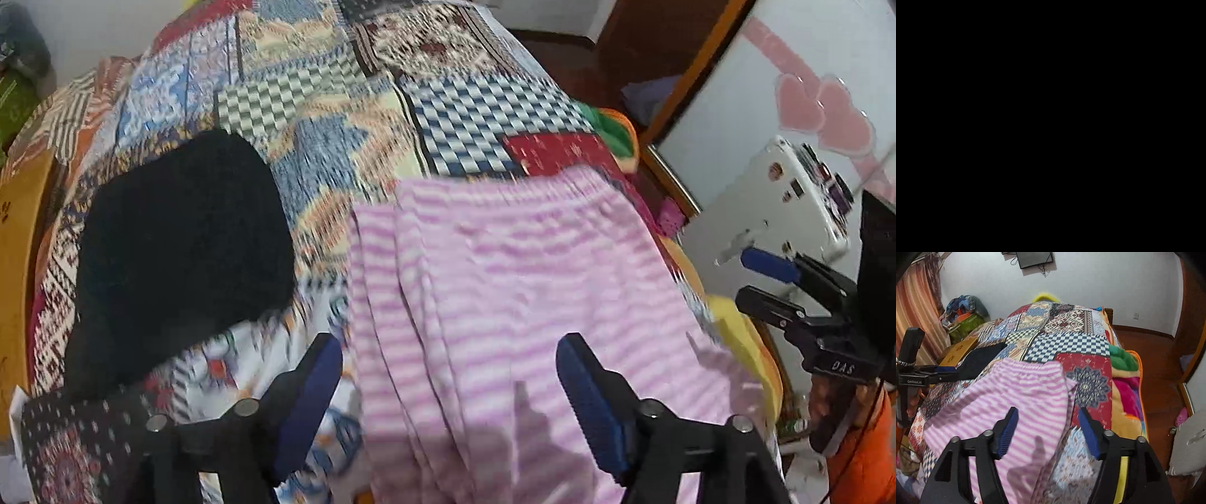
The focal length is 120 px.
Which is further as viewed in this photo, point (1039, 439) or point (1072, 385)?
point (1072, 385)

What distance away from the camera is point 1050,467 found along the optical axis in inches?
5.95

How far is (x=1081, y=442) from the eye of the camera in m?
0.186

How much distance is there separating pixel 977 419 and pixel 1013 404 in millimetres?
85

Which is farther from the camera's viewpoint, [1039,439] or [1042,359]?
[1042,359]

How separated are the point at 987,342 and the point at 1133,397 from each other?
0.741 m

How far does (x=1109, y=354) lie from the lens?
1.020ft

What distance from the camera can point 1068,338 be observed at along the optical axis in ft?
1.251

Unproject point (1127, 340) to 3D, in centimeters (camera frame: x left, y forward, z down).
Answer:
(-97.0, 114.6, -48.7)

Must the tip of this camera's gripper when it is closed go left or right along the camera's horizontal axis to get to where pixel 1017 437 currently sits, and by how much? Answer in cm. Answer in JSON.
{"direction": "left", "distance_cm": 4.8}

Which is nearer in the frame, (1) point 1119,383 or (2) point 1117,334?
(1) point 1119,383

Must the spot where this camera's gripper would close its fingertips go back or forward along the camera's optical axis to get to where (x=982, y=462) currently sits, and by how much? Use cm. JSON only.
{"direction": "back", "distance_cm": 8.2}

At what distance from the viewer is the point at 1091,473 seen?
0.140 metres

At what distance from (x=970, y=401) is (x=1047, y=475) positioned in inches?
8.63

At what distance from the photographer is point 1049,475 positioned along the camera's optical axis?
0.144 metres

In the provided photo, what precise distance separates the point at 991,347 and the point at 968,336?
768 mm

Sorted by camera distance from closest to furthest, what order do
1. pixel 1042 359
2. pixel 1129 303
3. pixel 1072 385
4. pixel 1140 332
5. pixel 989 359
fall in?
pixel 1072 385 < pixel 1042 359 < pixel 989 359 < pixel 1129 303 < pixel 1140 332

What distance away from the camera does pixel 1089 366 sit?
29.8cm

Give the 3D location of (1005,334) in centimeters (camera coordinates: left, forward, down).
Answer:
(22.8, 59.5, -25.5)

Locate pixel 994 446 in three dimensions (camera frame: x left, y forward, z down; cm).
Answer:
(3.3, 6.3, 4.2)

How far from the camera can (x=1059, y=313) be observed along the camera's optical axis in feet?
1.790

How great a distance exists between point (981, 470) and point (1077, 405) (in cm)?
22.6

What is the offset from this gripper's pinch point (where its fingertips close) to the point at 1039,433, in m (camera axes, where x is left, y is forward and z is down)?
(0.013, 0.050, 0.048)

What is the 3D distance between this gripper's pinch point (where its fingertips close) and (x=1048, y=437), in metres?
0.068

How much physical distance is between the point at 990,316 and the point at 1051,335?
64.52 inches

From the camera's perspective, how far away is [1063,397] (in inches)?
8.56

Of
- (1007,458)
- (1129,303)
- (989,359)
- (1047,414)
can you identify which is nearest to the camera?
(1007,458)
